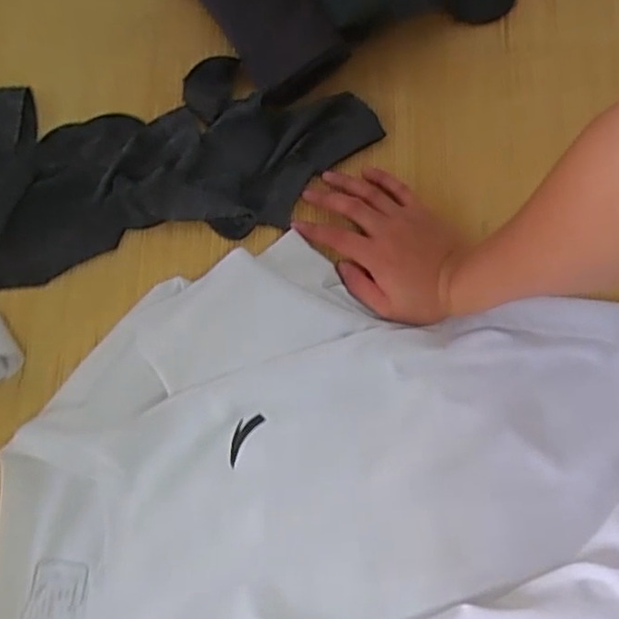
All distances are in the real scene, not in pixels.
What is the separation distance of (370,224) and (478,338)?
133mm

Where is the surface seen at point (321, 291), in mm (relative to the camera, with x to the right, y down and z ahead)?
(11, -17, 531)

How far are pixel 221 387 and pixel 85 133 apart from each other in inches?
10.19

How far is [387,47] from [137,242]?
0.29 m

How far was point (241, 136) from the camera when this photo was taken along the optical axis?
55.2cm

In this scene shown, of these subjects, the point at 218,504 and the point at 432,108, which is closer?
the point at 218,504

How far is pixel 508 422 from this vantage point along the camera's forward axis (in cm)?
52.9

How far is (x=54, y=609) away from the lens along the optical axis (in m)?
0.50

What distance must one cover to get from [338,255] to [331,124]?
4.96 inches

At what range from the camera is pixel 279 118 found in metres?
0.56

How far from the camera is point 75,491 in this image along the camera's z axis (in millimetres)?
510

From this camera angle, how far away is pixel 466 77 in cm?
59.0

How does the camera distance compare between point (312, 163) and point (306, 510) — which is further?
point (312, 163)

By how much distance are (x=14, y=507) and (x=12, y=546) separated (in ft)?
0.09

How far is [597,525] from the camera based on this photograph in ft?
1.65

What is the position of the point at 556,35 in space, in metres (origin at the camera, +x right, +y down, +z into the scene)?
(0.240, -0.268, 0.595)

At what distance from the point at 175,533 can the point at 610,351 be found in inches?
14.79

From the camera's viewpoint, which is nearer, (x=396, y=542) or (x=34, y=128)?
(x=396, y=542)

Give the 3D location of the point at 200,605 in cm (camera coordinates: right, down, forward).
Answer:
(-7.8, 21.2, 48.8)

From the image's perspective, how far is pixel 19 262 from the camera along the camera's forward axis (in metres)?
0.55

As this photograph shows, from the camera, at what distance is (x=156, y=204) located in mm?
540
